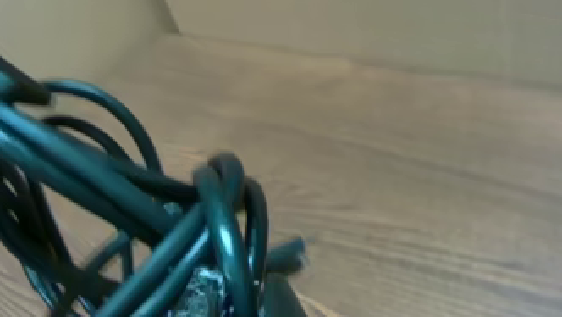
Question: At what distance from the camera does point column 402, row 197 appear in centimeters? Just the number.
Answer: 62.2

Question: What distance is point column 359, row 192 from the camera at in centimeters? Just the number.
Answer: 64.6

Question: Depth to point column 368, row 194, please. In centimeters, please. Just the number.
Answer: 64.0

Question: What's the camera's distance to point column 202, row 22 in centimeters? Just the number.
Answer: 105.7

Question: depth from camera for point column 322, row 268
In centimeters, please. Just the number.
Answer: 58.5

